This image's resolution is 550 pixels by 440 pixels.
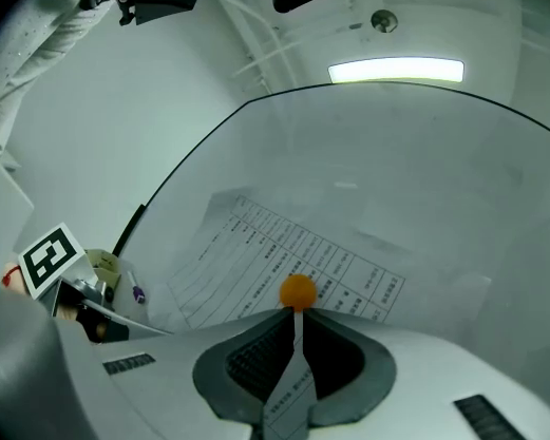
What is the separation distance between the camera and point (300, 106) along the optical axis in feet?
1.23

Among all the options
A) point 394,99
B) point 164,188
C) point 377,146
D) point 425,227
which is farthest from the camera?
point 164,188

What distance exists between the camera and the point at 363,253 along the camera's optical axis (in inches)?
4.61

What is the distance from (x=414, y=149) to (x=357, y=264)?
6.99 inches

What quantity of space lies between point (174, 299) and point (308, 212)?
0.20 metres

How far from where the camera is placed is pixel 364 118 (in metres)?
0.23

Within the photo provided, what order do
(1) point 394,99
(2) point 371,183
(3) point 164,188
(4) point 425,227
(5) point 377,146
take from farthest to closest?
(3) point 164,188
(1) point 394,99
(5) point 377,146
(2) point 371,183
(4) point 425,227

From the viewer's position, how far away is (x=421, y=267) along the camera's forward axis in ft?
0.29

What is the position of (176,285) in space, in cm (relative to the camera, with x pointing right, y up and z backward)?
(-13.5, -8.6, -19.2)

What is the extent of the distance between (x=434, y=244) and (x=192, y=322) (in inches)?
9.81

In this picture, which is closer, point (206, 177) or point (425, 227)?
point (425, 227)

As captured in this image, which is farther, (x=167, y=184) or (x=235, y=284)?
(x=167, y=184)

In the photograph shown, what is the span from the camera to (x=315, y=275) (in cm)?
12.5

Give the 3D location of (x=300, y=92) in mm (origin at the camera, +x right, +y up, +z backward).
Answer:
(76, 440, -463)

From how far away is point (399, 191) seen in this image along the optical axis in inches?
5.25

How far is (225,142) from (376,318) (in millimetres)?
483

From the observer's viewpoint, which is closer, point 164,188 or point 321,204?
point 321,204

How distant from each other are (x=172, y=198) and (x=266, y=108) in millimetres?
401

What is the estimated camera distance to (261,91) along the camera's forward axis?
206.9 centimetres

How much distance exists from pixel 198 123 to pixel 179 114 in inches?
9.81

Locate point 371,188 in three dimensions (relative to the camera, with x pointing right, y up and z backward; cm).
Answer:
(10.1, 3.5, -15.0)

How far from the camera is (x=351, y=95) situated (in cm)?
31.7

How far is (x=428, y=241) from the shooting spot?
3.81 inches
